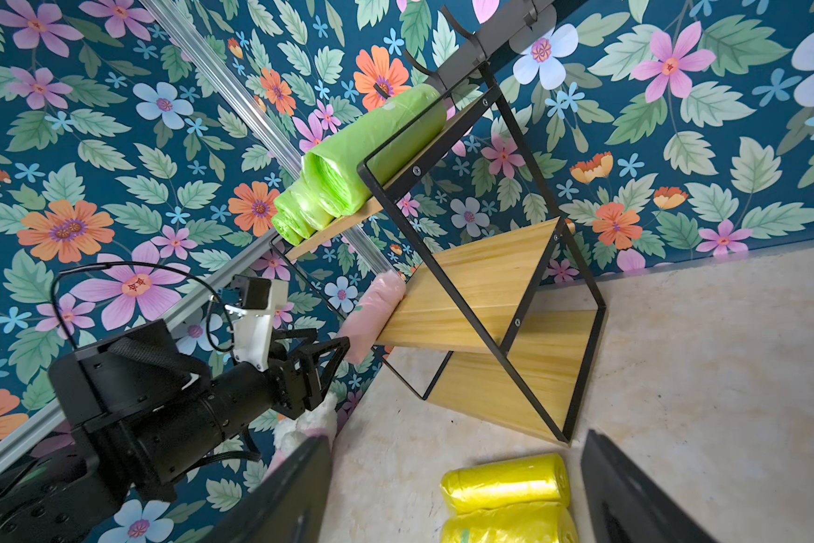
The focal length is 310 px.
I need to move sideways to line up with the yellow roll @ [518, 532], and the move is 2.5 inches to the right.
Relative to my fingers, the pink trash-bag roll @ [363, 325] is on my left.
According to the wrist camera, the yellow roll @ [518, 532] sits relative to the claw's center line at 9.7 inches down.
The forward distance from the fingertips along the tool axis to the yellow roll @ [518, 532] is 3.9 inches.
Looking down the gripper's axis, the fingertips are behind the pink trash-bag roll @ [363, 325] by 12.2 inches.
